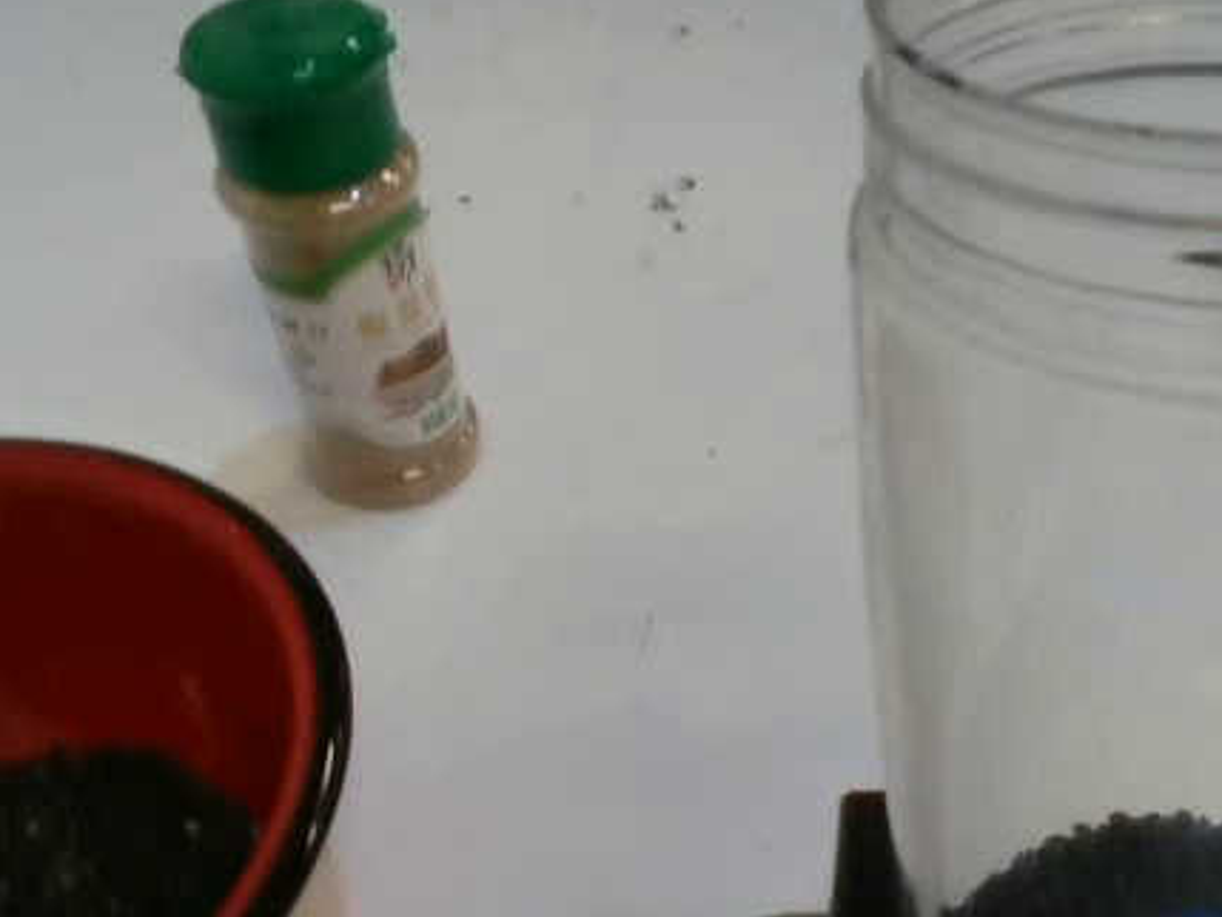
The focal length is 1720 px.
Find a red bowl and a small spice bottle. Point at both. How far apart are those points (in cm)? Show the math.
Red bowl: at (98, 599), depth ≈ 30.4 cm
Small spice bottle: at (283, 66), depth ≈ 30.5 cm
Difference in the image plane ≈ 9.9 cm
Depth difference = 30.5 - 30.4 = 0.1 cm
Distance = √(difference in the image plane² + depth difference²) = √(9.9² + 0.1²) = 9.9 cm
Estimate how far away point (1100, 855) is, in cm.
14.0
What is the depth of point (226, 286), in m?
0.436
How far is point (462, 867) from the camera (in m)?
0.303
